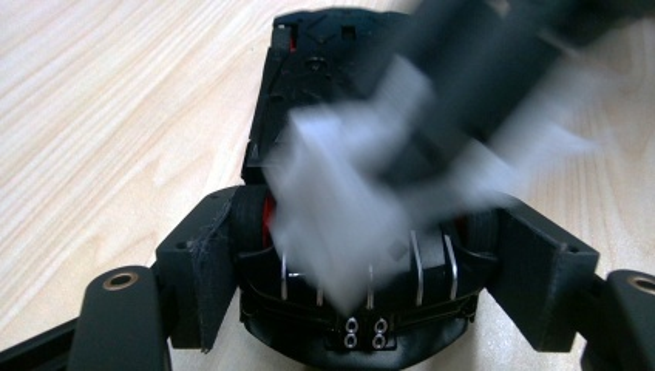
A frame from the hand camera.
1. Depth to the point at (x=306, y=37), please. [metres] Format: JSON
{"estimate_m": 0.13}
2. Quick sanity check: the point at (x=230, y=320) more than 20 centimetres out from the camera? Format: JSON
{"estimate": false}
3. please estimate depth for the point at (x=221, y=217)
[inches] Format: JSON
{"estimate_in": 3}
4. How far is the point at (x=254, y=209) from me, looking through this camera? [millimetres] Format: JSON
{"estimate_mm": 80}
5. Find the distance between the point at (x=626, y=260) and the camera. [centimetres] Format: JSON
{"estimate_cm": 11}
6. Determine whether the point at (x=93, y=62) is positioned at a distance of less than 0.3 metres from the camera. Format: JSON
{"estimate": true}
